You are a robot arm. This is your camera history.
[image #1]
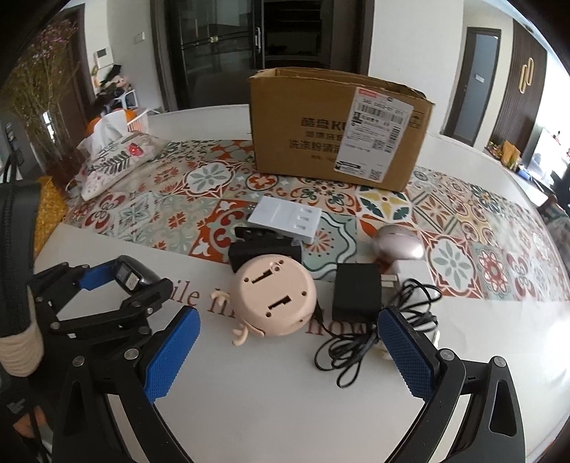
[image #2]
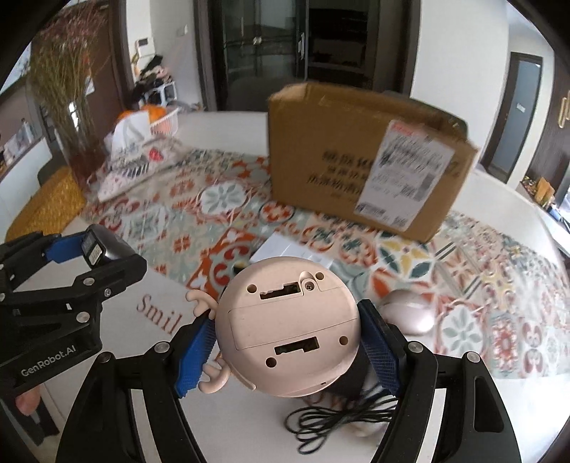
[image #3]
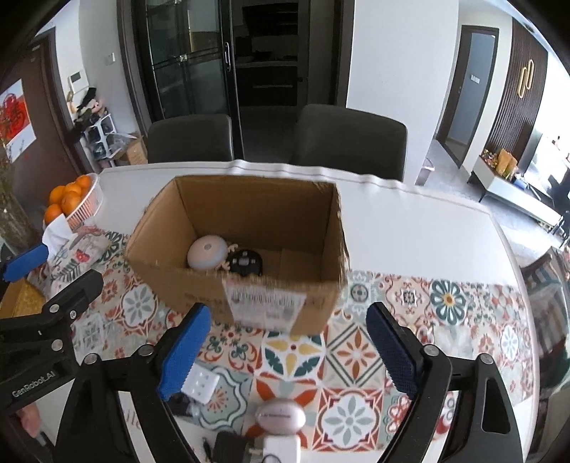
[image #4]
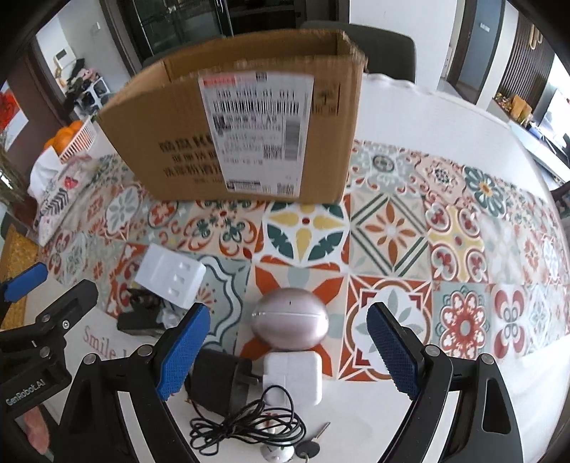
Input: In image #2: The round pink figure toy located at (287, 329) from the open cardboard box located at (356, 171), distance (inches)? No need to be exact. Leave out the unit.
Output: 8
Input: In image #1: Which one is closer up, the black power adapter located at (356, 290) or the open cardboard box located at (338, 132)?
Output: black power adapter
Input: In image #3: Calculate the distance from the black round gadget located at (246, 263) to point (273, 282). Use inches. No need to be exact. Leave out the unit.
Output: 6
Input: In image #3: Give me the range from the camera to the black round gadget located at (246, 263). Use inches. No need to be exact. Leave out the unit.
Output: 13
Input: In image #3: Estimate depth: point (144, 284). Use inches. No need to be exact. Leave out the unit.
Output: 13
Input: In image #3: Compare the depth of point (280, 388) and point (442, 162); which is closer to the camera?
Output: point (280, 388)
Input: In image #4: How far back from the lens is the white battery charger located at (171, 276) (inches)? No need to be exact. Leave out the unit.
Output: 8
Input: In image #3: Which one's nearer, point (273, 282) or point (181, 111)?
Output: point (273, 282)
